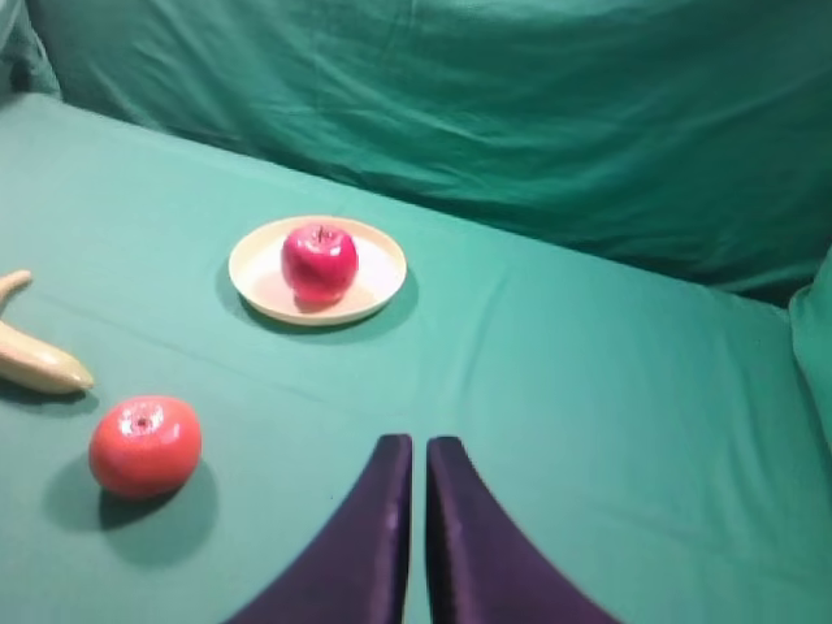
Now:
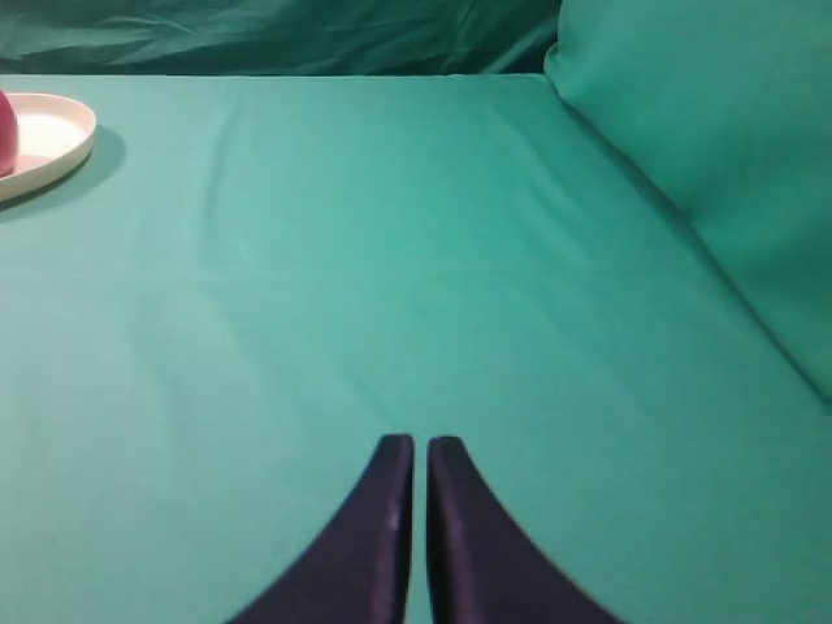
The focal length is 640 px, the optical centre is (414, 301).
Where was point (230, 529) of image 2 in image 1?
out of view
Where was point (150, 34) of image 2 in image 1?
[457, 182]
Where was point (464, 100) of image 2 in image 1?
[700, 322]
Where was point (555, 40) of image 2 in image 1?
[810, 283]
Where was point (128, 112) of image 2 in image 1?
[426, 254]
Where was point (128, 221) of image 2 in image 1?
[410, 373]
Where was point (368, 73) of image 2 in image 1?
[622, 255]
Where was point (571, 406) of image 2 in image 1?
out of view
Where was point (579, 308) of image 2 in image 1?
[731, 600]
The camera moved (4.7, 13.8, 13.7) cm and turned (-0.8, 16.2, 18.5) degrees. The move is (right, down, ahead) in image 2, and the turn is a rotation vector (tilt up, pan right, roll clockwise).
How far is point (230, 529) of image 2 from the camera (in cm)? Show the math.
In image 1: out of view, so can't triangulate
Depth by eye ≈ 25.6 cm
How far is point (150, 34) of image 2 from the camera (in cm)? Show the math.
In image 1: (457, 182)
Lens distortion: small
Corrected for the turn = (457, 182) rotated by (0.8, -16.2, -18.5) degrees = (233, 191)
Shift in y = 191 - 34 = 157 px
Pixels from centre = 191 - 301 = -110 px
Depth = (focal length · move down - pixels from centre · move ahead) / shift = (640 · 13.8 - (-110) · 13.7) / 157 = (8832 - (-1507)) / 157 = 10339 / 157 = 65.9 cm
